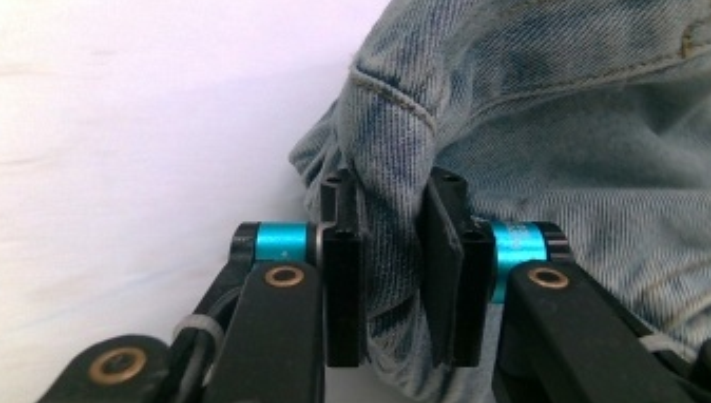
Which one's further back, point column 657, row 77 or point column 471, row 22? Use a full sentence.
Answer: Of point column 657, row 77 and point column 471, row 22, the camera is farther from point column 657, row 77.
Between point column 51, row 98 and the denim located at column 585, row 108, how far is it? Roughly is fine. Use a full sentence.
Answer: Between the denim located at column 585, row 108 and point column 51, row 98, the distance is 0.20 metres.
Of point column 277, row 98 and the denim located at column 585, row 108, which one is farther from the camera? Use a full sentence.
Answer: Of the pair the denim located at column 585, row 108 and point column 277, row 98, the one farther out is point column 277, row 98.
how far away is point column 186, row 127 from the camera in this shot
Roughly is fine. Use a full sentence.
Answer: Measured from the camera, point column 186, row 127 is 0.18 metres away.
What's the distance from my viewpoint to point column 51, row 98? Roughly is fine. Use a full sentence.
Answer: Measured from the camera, point column 51, row 98 is 0.18 metres away.
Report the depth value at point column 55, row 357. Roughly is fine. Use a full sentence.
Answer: The camera sees point column 55, row 357 at a depth of 0.12 metres.
